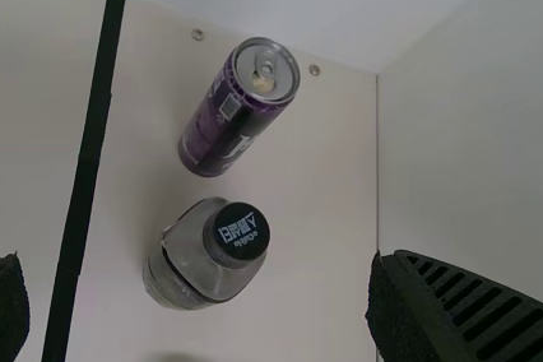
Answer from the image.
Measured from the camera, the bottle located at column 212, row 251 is 0.310 meters away.
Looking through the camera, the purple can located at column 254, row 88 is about 0.360 meters away.
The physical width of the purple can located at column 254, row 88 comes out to 0.052 meters.
